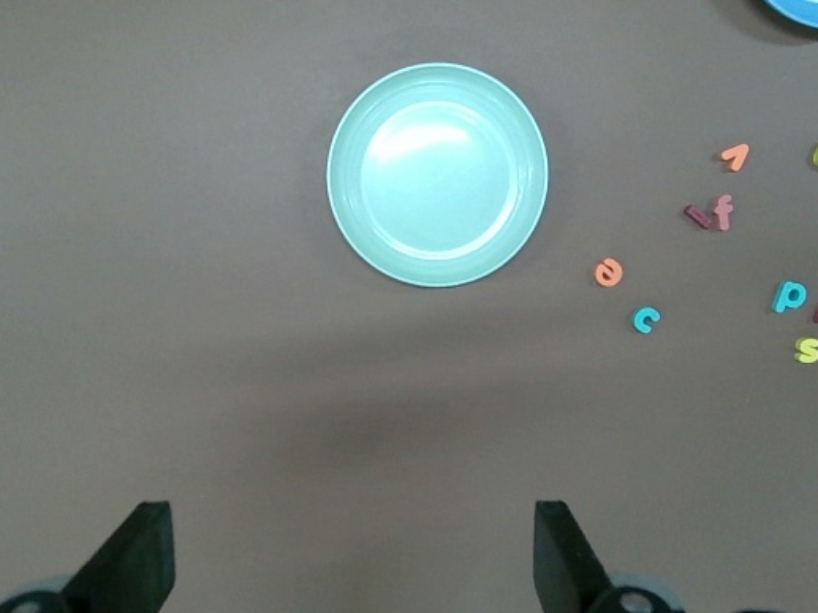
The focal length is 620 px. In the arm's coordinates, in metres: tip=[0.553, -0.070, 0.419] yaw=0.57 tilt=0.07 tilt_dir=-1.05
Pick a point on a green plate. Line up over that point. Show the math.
Green plate: at (437, 176)
Spot straight below the gripper: (385, 276)
Gap right in the image ≈ 0.050 m
Gap up in the image ≈ 0.091 m
Image right, in the arm's axes = (cos(yaw), sin(yaw)) = (cos(0.57), sin(0.57)) = (0.842, 0.540)
Image up, in the arm's axes = (-sin(yaw), cos(yaw)) = (-0.540, 0.842)
Move = gap right * image right + gap up * image up = 0.050 * (0.842, 0.540) + 0.091 * (-0.540, 0.842) = (-0.007, 0.104) m
Target = tip + move = (0.553, -0.070) + (-0.007, 0.104) = (0.546, 0.034) m
Length of the move = sqrt((-0.007)^2 + 0.104^2) = 0.104 m
Lined up already (within 0.02 m)? 0.104 >= 0.02, so no
